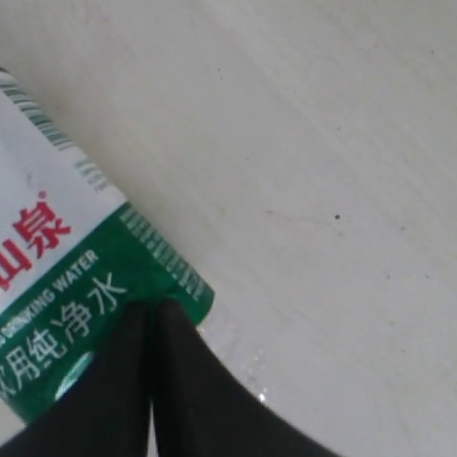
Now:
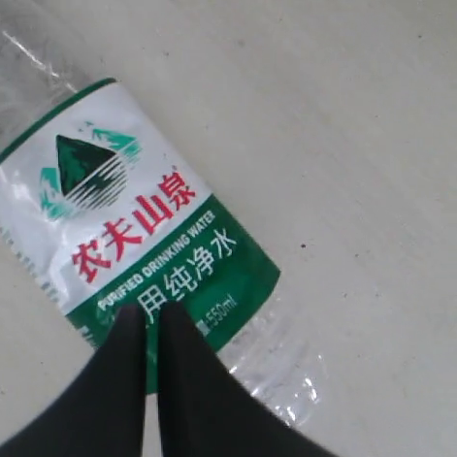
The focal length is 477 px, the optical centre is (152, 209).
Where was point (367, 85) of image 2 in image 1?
out of view
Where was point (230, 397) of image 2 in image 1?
on the gripper
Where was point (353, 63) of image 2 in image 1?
out of view
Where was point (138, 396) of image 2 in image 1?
on the gripper
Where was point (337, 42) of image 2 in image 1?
out of view
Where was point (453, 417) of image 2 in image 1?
out of view
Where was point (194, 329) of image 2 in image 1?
on the gripper
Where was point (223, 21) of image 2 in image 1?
out of view
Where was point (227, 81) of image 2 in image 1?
out of view
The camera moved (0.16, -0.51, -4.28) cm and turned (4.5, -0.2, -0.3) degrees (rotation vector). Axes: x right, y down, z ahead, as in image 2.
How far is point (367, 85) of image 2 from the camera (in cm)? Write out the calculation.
In image 1: out of view, so can't triangulate
Depth ≈ 18.8 cm
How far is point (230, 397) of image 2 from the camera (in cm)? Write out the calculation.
In image 1: it moves with the camera, so can't triangulate
Depth ≈ 7.6 cm
